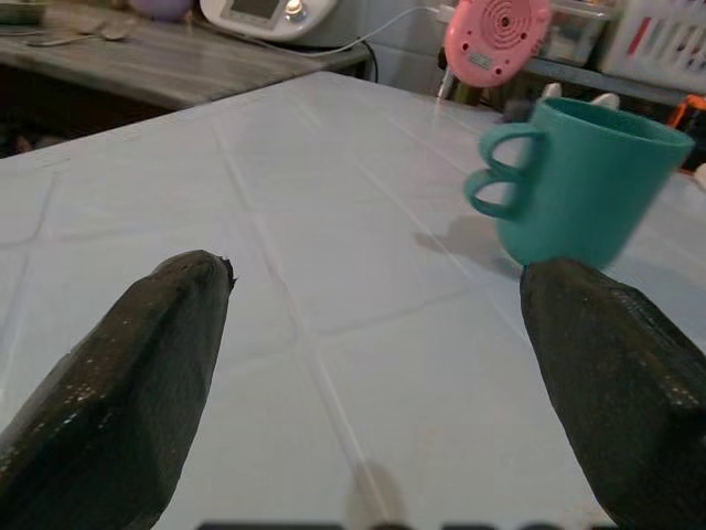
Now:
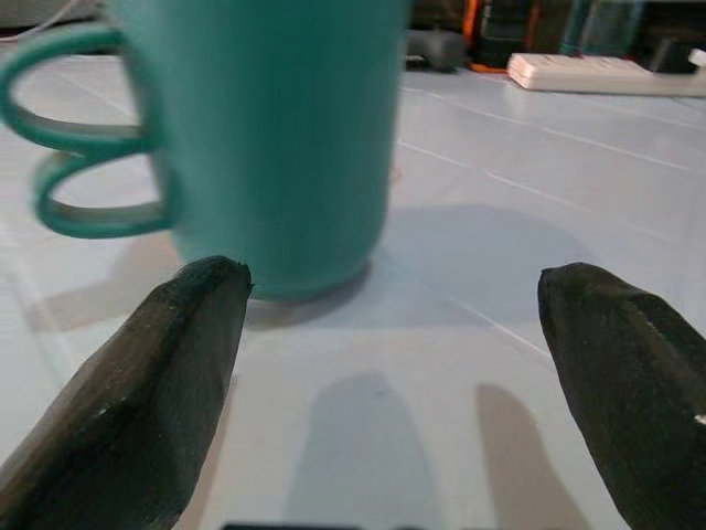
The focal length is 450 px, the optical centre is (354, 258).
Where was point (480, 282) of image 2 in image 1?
[665, 299]
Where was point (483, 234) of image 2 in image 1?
[670, 279]
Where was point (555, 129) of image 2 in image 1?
out of view
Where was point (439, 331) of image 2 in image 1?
hidden
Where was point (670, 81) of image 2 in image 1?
out of view
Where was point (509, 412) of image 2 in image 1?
hidden
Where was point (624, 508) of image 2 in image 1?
on the gripper
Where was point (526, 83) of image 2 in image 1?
out of view
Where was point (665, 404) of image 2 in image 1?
on the gripper
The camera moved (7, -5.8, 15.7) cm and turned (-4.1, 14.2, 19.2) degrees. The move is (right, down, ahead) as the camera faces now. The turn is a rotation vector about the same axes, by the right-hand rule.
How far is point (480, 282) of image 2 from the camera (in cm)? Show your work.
Same point in image 1: (665, 299)
Lens distortion: small
Corrected for the turn = (665, 299) rotated by (4.1, -14.2, -19.2) degrees = (516, 189)
Shift in y = 189 − 282 = -93 px
Pixels from centre = 189 − 258 = -69 px
Depth = (focal length × move down − pixels from centre × move ahead) ÷ shift = (450 × (-5.8) − (-69) × 15.7) ÷ (-93) = (-2610 − (-1083.3)) ÷ (-93) = -1526.7 ÷ (-93) = 16.4 cm
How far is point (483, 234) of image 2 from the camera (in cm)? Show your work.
Same point in image 1: (670, 279)
Lens distortion: small
Corrected for the turn = (670, 279) rotated by (4.1, -14.2, -19.2) degrees = (515, 171)
Shift in y = 171 − 234 = -63 px
Pixels from centre = 171 − 258 = -87 px
Depth = (focal length × move down − pixels from centre × move ahead) ÷ shift = (450 × (-5.8) − (-87) × 15.7) ÷ (-63) = (-2610 − (-1365.9)) ÷ (-63) = -1244.1 ÷ (-63) = 19.7 cm
